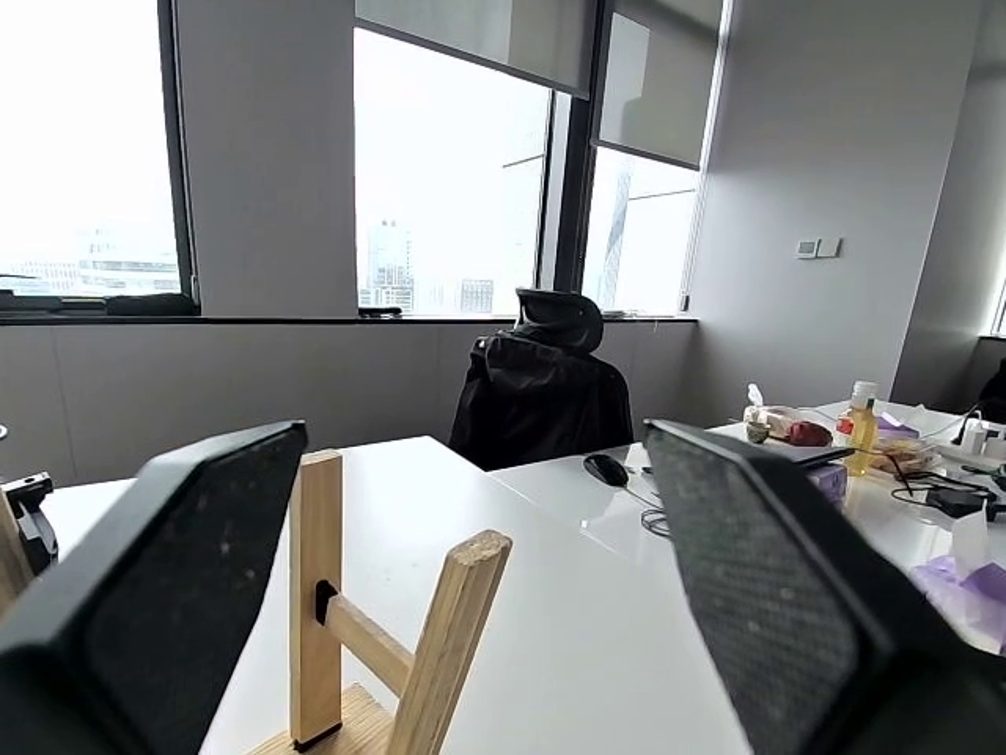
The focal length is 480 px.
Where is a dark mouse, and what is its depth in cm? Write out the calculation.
Location: (599, 464)
Edge pixels: (587, 457), (626, 481)
Span in the image = √((626 − 587)² + (481 − 457)²) = 46 px
Real span ≈ 9.0 cm
Depth = focal length × real span / span in the image = 480 × 9.0 / 46 = 93.9 cm
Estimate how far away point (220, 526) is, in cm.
7.2
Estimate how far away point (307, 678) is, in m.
0.27
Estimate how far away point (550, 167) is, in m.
2.11
